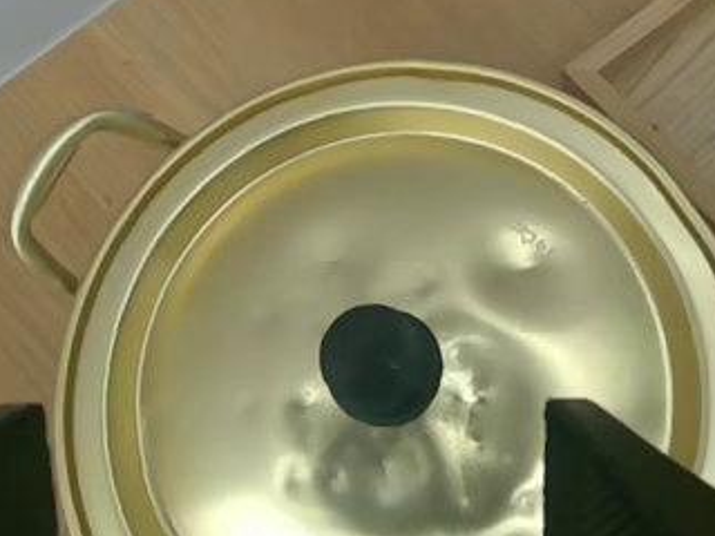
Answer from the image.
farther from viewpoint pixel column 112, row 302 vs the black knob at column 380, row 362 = pixel column 112, row 302
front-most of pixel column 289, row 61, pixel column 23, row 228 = pixel column 23, row 228
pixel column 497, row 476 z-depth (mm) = 204
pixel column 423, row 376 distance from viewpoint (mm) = 188
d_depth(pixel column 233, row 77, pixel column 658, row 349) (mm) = 120
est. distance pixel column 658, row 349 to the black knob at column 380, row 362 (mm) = 69
